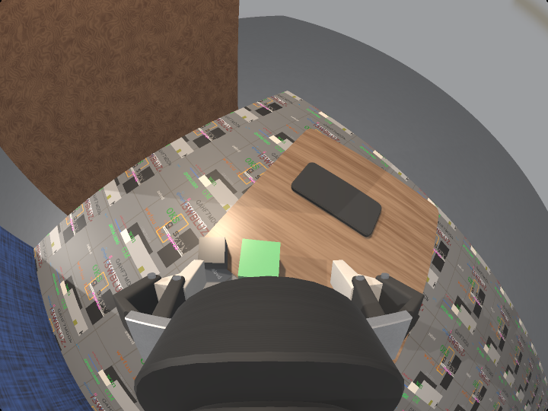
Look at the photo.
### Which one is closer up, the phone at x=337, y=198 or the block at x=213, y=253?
The block, it seems.

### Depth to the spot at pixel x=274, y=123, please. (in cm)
Looks like 40.3 centimeters.

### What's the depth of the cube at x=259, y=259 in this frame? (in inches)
The depth is 8.7 inches.

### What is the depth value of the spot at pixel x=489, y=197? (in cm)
Around 135.6 centimeters.

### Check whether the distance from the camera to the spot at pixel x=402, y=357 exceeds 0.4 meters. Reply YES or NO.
NO.

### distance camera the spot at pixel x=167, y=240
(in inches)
About 10.3 inches from the camera.

